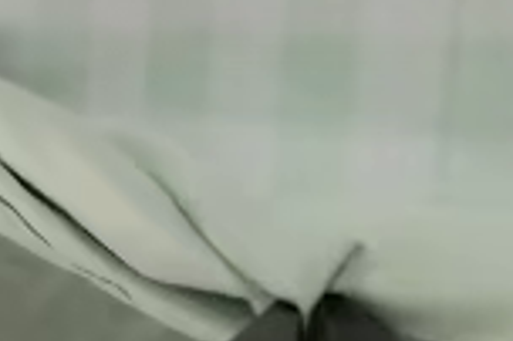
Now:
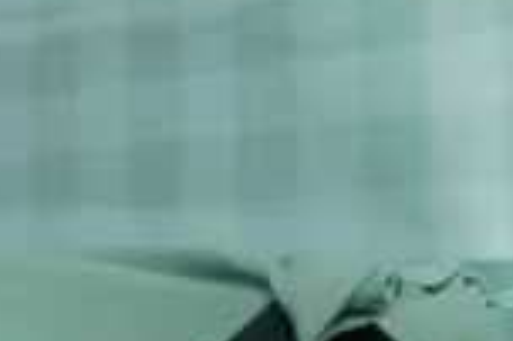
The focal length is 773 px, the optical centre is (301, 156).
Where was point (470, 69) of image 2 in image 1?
out of view
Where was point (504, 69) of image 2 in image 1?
out of view
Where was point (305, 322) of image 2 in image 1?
moved
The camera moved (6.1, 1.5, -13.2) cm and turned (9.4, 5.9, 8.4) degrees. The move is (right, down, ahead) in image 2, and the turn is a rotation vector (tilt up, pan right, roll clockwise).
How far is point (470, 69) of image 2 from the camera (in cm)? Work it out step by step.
Same point in image 1: out of view, so can't triangulate
Estimated depth ≈ 43.9 cm
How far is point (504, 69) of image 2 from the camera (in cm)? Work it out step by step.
Same point in image 1: out of view, so can't triangulate
Estimated depth ≈ 43.2 cm
